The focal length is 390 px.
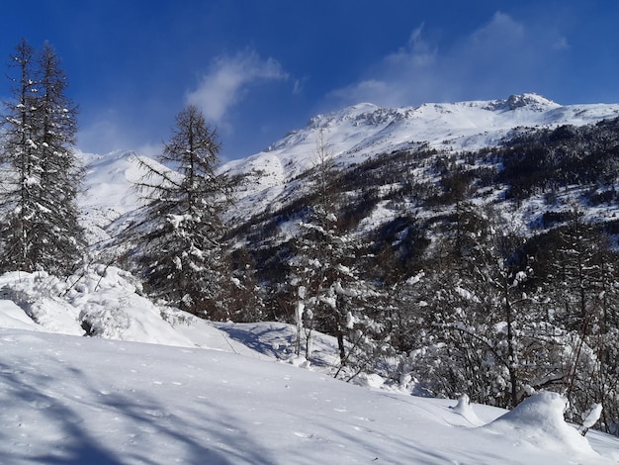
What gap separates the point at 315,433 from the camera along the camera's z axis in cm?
252

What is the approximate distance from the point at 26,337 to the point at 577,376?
945cm

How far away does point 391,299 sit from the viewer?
13.5 m

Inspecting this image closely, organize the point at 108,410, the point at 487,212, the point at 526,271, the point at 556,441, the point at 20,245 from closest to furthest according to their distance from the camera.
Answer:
the point at 108,410
the point at 556,441
the point at 526,271
the point at 20,245
the point at 487,212

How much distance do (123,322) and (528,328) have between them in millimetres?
9456

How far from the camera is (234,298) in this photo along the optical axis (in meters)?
22.5

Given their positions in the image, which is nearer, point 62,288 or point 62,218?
point 62,288

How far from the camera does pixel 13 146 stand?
42.7 feet

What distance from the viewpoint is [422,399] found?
4531 millimetres

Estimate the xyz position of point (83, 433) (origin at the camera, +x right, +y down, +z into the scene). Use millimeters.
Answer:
(-1180, 1051, 2037)

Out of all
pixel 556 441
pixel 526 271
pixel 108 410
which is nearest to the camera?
pixel 108 410

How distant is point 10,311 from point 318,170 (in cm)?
1109

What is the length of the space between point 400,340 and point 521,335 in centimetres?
520

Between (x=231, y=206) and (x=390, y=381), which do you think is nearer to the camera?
(x=390, y=381)

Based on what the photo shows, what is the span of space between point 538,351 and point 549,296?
1565mm

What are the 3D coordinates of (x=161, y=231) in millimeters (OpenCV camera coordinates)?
(-5639, -57, 14875)

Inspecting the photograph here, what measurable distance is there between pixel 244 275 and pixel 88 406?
2848 centimetres

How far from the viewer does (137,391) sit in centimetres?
284

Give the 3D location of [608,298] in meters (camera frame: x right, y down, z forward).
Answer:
(10.85, 2.38, 14.14)

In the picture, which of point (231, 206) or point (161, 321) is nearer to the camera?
point (161, 321)

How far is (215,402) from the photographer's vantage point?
2875 millimetres

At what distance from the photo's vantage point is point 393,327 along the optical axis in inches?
552

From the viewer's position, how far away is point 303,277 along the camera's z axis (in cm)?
1158
